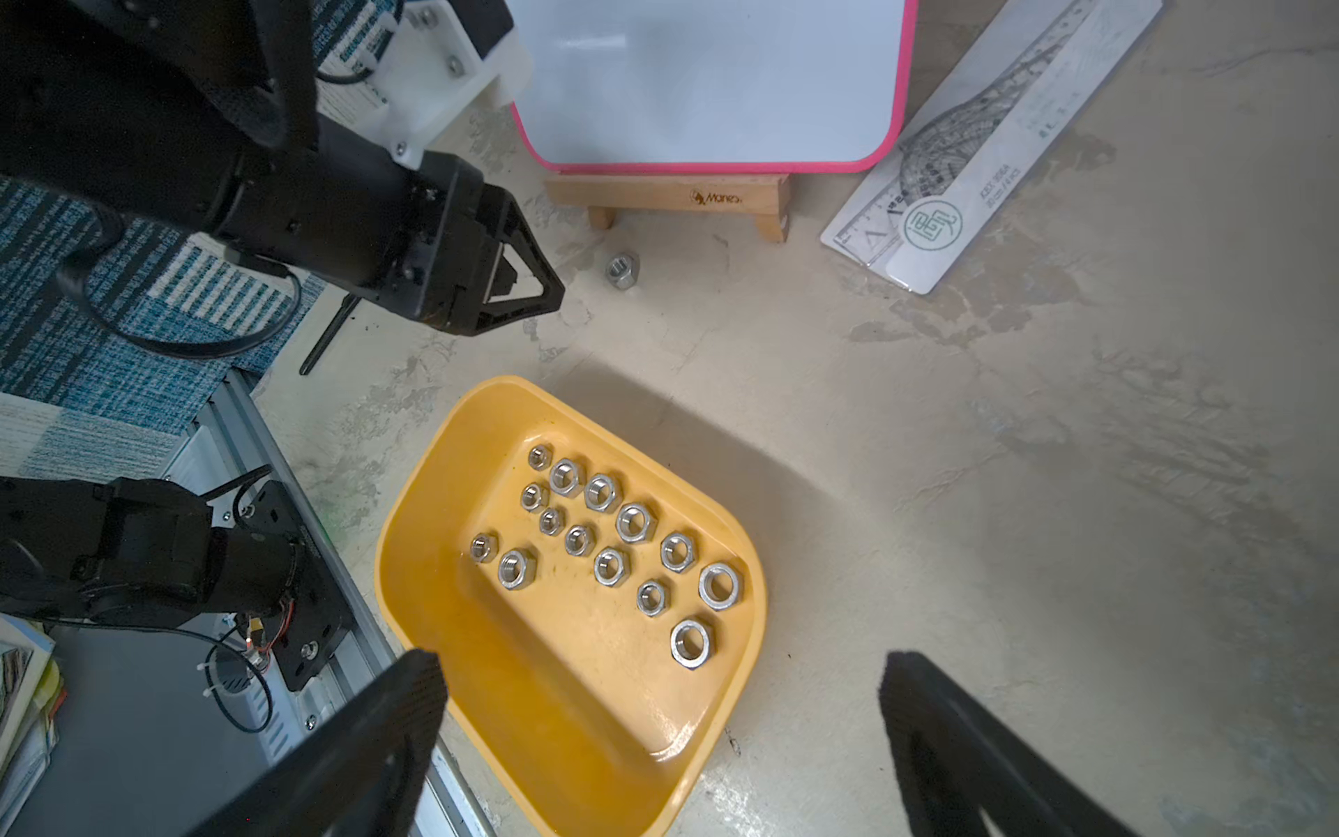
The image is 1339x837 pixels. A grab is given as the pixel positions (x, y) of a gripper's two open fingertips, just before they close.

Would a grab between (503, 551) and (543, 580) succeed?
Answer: Yes

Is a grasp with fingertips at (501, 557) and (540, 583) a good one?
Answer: Yes

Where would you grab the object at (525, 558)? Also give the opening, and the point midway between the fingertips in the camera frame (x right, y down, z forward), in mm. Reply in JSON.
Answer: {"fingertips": [[515, 606], [527, 531]], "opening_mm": 48, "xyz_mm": [-101, 103, 341]}

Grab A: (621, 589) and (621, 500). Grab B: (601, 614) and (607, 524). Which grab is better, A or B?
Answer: B

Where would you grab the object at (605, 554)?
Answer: [[588, 564], [642, 567]]

